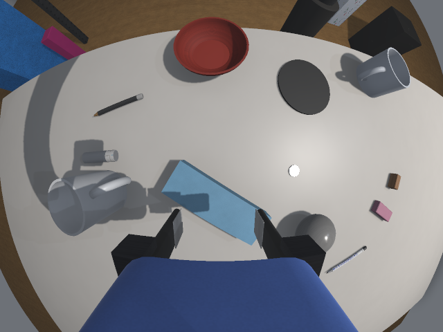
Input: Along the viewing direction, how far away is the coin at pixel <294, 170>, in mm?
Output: Approx. 264mm
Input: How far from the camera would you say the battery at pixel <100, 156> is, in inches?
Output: Approx. 9.2in
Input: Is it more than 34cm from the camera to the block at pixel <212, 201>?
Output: Nope
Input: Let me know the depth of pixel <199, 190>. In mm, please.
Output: Approx. 230mm
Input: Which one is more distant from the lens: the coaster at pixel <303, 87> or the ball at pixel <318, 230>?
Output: The coaster
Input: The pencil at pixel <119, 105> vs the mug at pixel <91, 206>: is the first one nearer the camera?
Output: Nope
